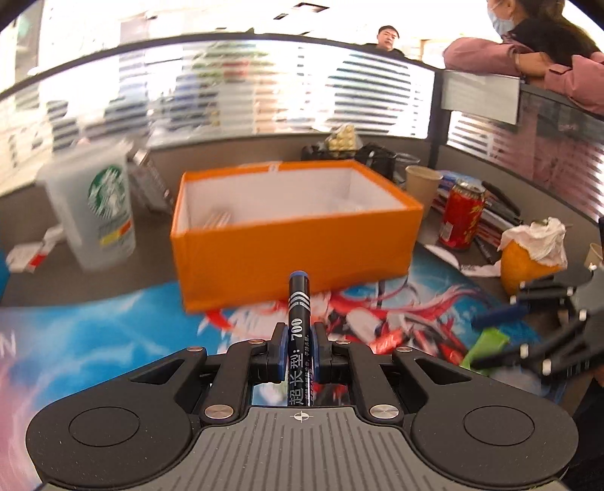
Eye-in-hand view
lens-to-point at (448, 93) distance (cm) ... 58.0
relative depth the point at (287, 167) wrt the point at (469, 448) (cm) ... 38.5
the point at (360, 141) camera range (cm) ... 59.3
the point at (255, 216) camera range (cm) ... 45.7
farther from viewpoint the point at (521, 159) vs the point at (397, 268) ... point at (521, 159)
